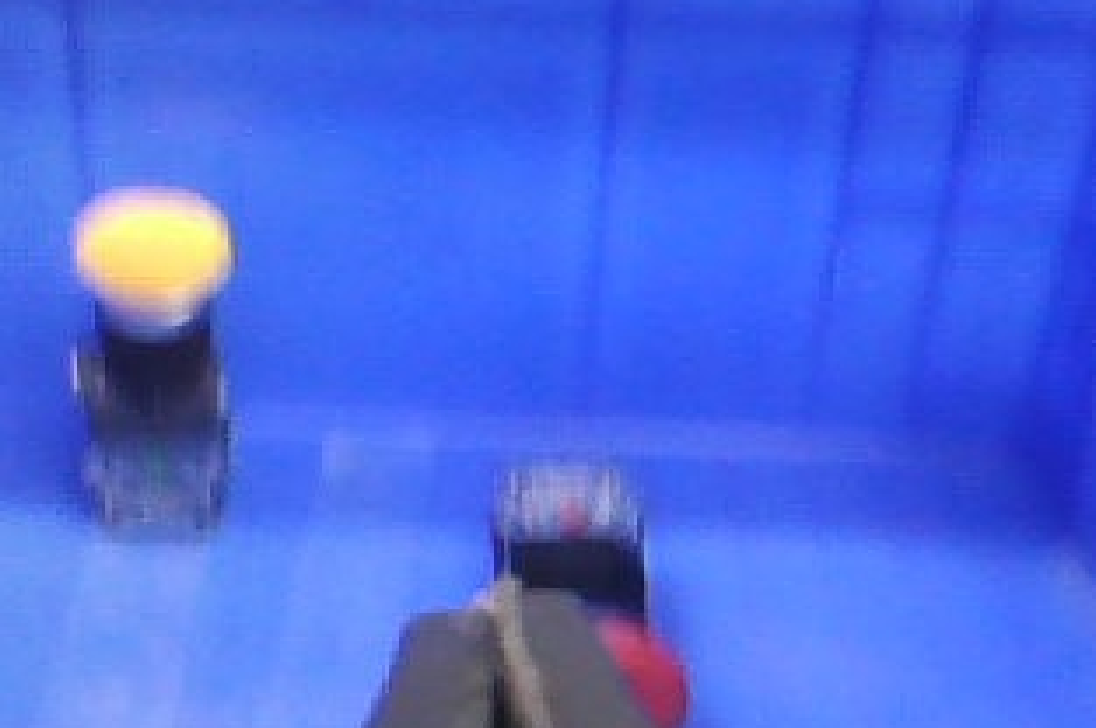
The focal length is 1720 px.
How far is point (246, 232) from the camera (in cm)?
46.1
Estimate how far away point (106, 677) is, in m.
0.400
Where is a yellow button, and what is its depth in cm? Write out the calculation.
Position in the image: (152, 260)
Edge pixels: (75, 262), (232, 262)
Span in the image = 232 - 75 = 157 px
Actual span ≈ 3.8 cm
Depth = focal length * actual span / span in the image = 1720 * 3.8 / 157 = 41.6 cm
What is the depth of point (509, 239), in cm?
46.2
